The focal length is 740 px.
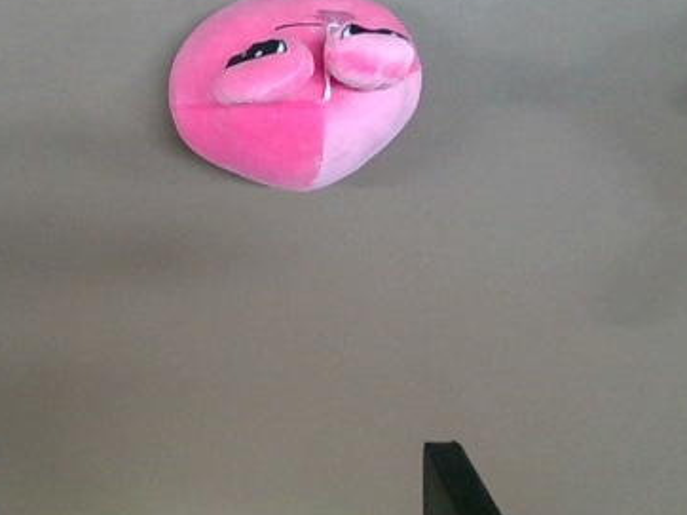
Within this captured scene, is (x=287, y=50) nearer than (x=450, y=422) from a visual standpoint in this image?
Yes

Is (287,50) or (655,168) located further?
(655,168)

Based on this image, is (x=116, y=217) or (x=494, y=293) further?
(x=494, y=293)

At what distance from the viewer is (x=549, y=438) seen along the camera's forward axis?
2.458 feet

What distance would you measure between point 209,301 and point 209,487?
19.4 cm

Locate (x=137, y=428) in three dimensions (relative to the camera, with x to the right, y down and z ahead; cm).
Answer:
(-19.9, 16.3, 70.4)

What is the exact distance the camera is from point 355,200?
65.5 centimetres

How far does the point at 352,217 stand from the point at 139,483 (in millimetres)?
336

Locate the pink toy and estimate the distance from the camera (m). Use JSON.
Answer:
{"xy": [295, 118], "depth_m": 0.473}

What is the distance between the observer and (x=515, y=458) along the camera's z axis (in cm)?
75.3

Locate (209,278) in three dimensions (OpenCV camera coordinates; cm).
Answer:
(-12.2, 1.8, 66.4)

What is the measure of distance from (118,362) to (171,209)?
15.7cm

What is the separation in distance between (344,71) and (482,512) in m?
0.354

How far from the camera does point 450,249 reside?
0.679 metres

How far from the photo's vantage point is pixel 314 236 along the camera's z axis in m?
0.662

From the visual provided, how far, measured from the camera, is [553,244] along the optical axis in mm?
687

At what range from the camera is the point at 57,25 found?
0.580 meters

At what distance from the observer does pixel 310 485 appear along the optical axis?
0.741 m
